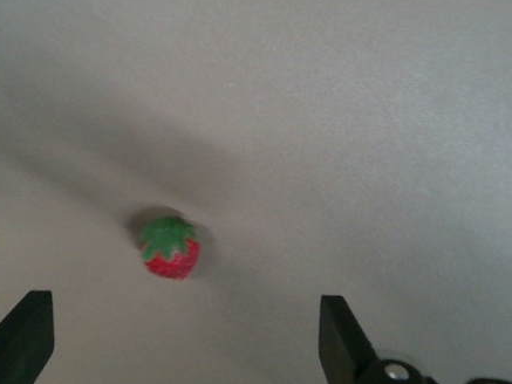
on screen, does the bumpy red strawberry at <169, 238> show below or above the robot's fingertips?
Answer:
above
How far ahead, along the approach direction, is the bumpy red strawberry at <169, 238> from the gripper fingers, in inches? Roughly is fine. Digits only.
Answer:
3
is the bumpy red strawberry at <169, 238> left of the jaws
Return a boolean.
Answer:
true
